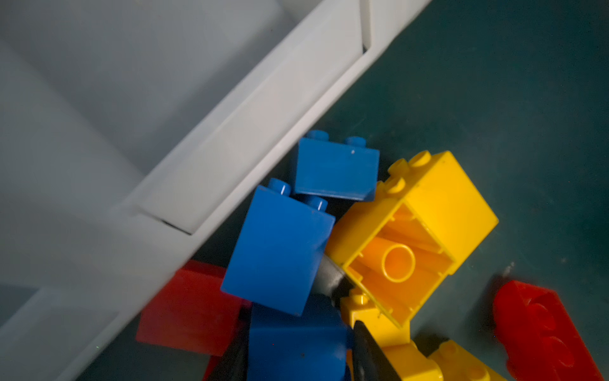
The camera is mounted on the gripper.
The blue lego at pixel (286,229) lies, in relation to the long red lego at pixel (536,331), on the left side of it in the image.
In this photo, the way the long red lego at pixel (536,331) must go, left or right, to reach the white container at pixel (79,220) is left.
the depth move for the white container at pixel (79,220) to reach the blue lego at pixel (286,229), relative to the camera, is farther
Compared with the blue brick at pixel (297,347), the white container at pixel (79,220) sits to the left in the photo.
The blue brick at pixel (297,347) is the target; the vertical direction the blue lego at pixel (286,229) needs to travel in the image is down.
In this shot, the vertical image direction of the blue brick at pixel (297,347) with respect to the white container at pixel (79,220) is down.
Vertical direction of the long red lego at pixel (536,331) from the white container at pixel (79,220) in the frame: down
